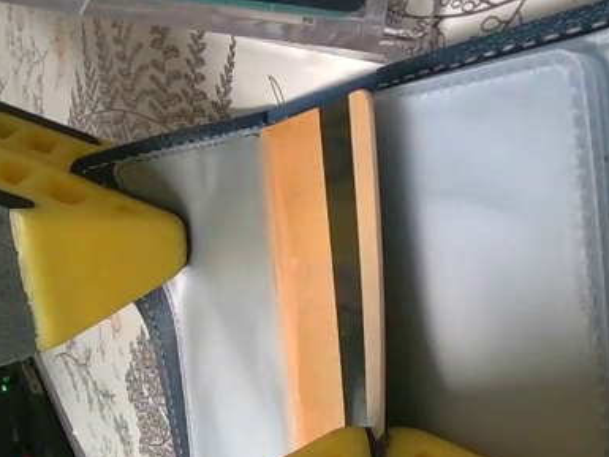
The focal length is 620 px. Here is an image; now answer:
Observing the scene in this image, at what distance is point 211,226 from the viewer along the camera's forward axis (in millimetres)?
152

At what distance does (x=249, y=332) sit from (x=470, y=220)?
0.076 m

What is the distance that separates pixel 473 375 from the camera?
8.6 cm

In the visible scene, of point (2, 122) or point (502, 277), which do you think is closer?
point (502, 277)

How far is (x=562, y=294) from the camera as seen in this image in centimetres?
7.3

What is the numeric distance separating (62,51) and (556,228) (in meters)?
0.252

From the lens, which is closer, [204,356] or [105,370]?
[204,356]

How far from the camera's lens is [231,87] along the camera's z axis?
14.9 cm

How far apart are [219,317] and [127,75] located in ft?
0.313

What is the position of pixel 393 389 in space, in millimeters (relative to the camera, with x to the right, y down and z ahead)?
(15, 27, 101)

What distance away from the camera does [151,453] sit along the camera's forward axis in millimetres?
231

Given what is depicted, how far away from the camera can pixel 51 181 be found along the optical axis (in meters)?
0.148

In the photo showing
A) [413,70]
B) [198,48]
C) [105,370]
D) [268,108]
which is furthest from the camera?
[105,370]

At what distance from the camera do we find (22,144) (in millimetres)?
161

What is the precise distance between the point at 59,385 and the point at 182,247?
232 mm

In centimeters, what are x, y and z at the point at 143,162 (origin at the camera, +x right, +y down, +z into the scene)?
(-3.9, -1.6, 15.7)

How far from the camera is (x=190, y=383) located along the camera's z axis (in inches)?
7.10

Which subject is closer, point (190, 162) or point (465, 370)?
point (465, 370)

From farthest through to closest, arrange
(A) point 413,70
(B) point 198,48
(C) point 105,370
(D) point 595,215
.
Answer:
1. (C) point 105,370
2. (B) point 198,48
3. (A) point 413,70
4. (D) point 595,215

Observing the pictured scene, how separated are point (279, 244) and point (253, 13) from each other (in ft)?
0.153

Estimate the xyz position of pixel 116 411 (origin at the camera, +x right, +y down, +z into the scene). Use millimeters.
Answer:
(-77, 76, 263)

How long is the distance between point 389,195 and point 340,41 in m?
0.026

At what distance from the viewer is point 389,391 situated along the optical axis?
102 millimetres
